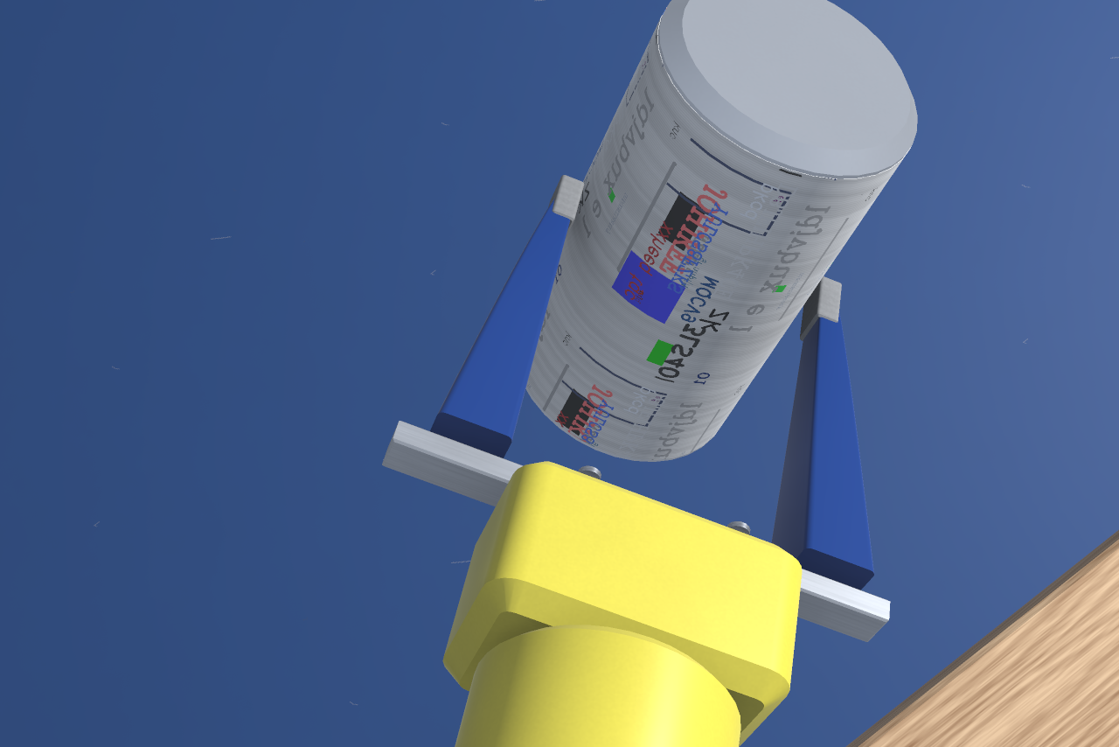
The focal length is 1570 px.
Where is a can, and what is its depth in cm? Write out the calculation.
Position in the image: (713, 216)
Edges: (599, 149), (811, 293)
Apparent size = sqrt((811 - 599)**2 + (293 - 149)**2) = 256 px
True size ~ 6.4 cm
Distance = focal length * true size / apparent size = 1570 * 6.4 / 256 = 39.2 cm
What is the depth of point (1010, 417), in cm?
127.6
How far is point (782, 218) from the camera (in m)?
0.358
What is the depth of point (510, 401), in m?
0.339
